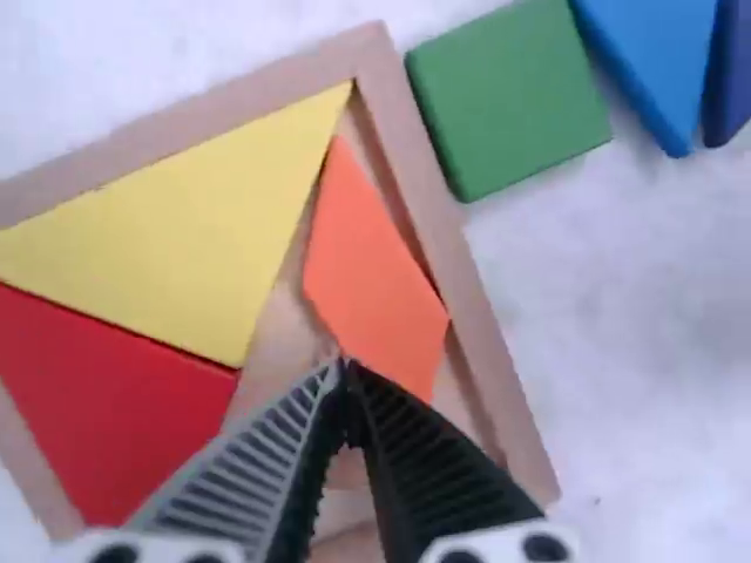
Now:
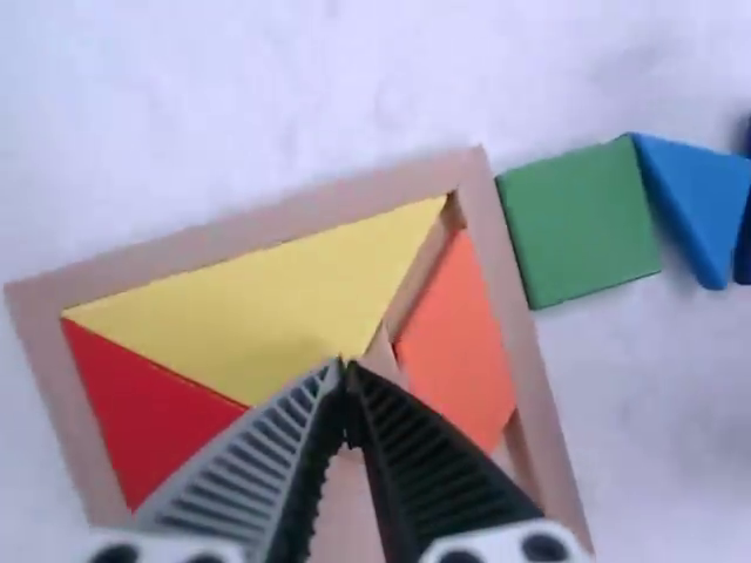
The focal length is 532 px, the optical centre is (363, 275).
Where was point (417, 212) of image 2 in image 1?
[317, 105]
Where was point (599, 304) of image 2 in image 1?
[545, 191]
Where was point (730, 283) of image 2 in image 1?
[698, 147]
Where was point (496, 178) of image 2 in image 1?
[407, 56]
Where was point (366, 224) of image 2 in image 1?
[261, 125]
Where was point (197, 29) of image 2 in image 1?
out of view
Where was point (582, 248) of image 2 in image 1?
[514, 125]
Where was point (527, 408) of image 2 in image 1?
[471, 315]
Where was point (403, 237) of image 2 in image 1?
[305, 136]
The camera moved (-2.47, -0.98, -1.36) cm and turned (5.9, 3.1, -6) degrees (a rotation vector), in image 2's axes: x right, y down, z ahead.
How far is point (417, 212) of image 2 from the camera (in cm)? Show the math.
In image 1: (317, 105)
Lens distortion: small
With the camera's turn undone = (317, 105) rotated by (-5.9, -3.1, 6) degrees = (304, 158)
Shift in x = 304 - 417 = -113 px
Pixels from centre = 304 - 363 = -59 px
Depth = (focal length * move right - pixels from centre * move ahead) / shift = (532 * (-2.47) - (-59) * (-1.36)) / (-113) = (-1314.04 - 80.24) / (-113) = -1394.28 / (-113) = 12.3 cm
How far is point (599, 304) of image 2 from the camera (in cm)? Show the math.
In image 1: (545, 191)
Lens distortion: small
With the camera's turn undone = (545, 191) rotated by (-5.9, -3.1, 6) degrees = (517, 265)
Shift in x = 517 - 599 = -82 px
Pixels from centre = 517 - 363 = 154 px
Depth = (focal length * move right - pixels from centre * move ahead) / shift = (532 * (-2.47) - 154 * (-1.36)) / (-82) = (-1314.04 - (-209.44)) / (-82) = -1104.6 / (-82) = 13.5 cm
